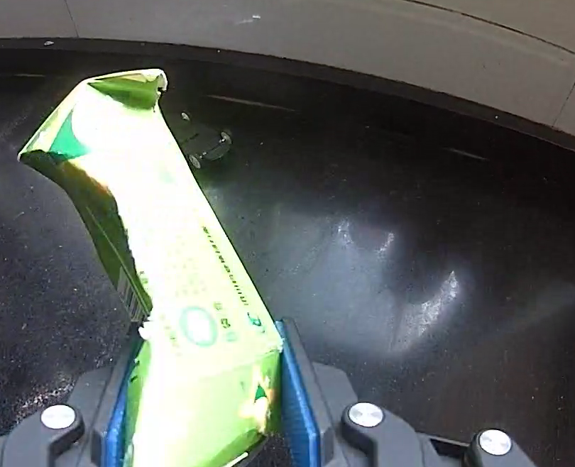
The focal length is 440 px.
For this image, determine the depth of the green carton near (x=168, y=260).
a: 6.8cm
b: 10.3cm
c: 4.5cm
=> b: 10.3cm
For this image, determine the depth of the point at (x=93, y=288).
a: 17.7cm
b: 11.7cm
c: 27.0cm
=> c: 27.0cm
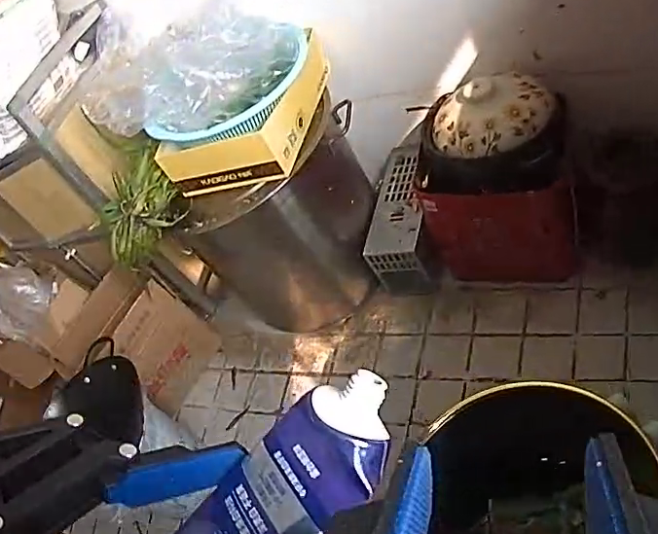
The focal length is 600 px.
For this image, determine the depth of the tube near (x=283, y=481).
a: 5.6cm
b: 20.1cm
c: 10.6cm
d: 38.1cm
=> b: 20.1cm
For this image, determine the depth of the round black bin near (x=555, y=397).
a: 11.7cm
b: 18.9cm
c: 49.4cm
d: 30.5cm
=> c: 49.4cm
